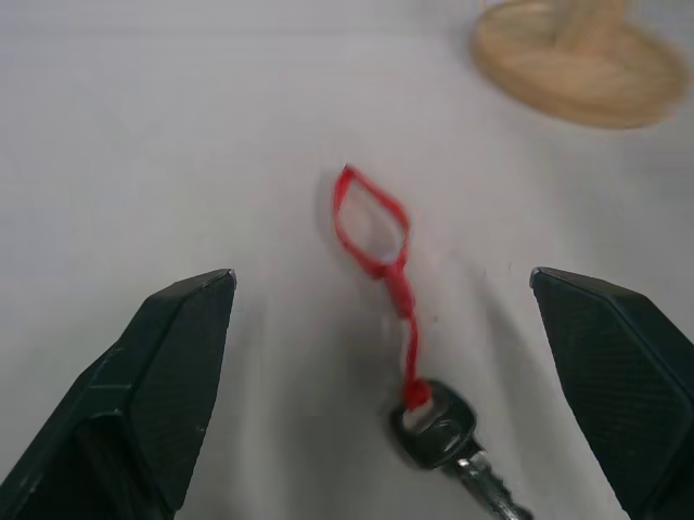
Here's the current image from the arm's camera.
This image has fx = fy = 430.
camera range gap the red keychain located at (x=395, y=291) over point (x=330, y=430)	29 mm
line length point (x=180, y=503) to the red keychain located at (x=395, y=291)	91 mm
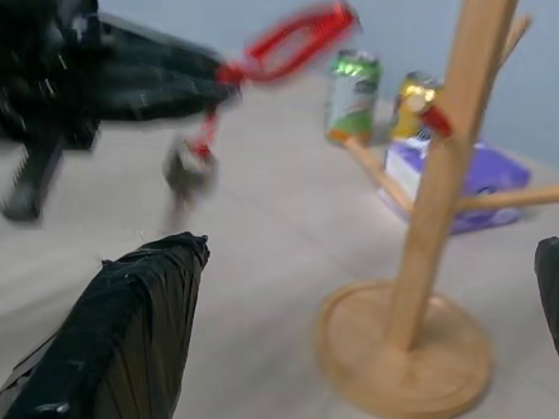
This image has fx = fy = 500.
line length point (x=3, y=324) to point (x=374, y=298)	255 mm
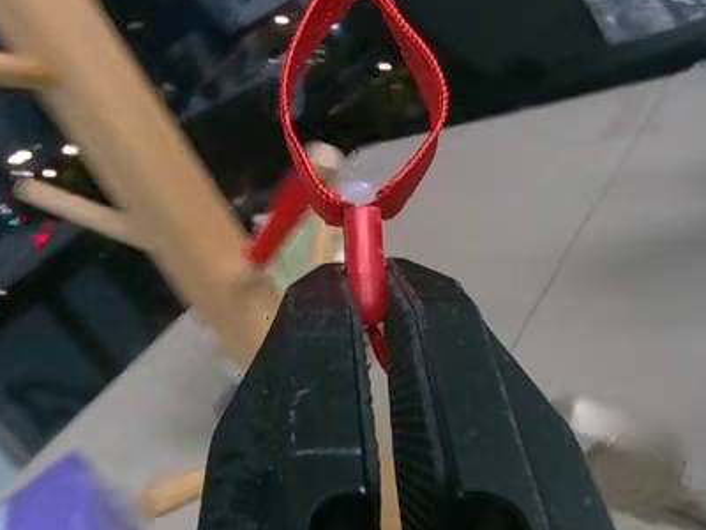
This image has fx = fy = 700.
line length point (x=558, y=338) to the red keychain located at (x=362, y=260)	323 mm
